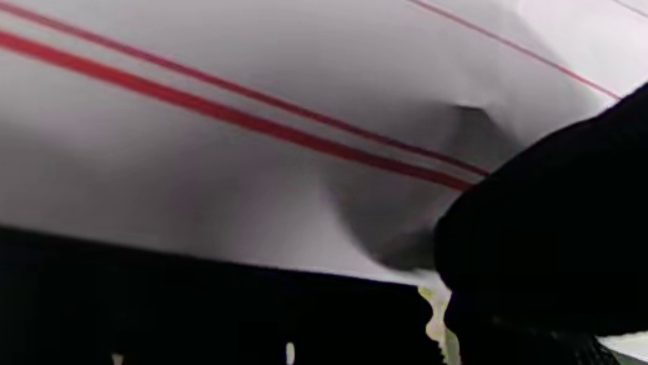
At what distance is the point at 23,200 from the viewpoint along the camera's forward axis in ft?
0.325

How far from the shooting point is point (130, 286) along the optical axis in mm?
95

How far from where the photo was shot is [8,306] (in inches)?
3.68

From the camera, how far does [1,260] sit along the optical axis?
9.7 cm

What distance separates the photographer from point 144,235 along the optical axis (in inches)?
3.96
